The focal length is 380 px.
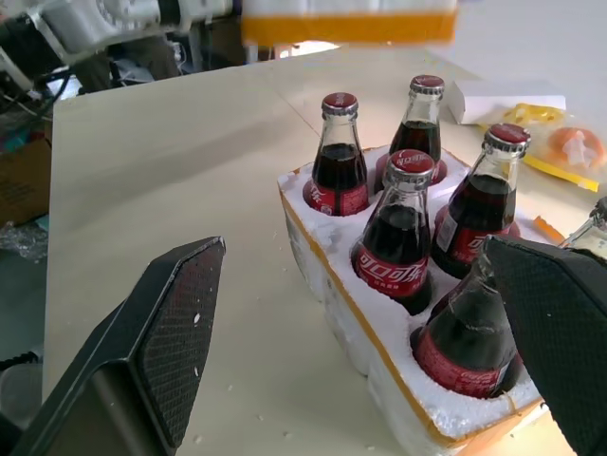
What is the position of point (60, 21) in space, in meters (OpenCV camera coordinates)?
(-0.196, -0.169, 0.303)

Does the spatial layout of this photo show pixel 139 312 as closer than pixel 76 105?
Yes

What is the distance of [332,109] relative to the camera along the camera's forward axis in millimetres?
276

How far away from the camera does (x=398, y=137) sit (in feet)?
1.086

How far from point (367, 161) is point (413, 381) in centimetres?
20.1

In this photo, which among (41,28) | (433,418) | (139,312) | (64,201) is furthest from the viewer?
(64,201)

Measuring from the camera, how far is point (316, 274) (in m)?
0.314

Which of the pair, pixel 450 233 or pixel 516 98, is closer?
pixel 450 233

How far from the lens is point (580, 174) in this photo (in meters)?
0.458

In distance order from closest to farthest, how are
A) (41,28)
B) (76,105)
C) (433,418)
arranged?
(433,418)
(41,28)
(76,105)

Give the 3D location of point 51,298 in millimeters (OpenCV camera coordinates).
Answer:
(-250, 73, 374)

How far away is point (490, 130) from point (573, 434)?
8.27 inches

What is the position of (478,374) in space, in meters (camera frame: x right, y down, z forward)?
(0.090, 0.074, 0.184)

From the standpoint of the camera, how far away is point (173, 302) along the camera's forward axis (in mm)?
68

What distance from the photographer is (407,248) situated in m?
0.231

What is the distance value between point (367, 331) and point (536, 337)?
6.38 inches

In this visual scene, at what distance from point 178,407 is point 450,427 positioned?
163 mm

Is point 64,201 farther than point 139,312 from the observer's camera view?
Yes

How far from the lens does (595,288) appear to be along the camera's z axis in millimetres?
66

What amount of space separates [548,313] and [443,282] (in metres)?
0.199

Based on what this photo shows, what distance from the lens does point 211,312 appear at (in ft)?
0.299

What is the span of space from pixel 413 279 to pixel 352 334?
0.207 ft

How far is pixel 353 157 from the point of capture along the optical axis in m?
0.294
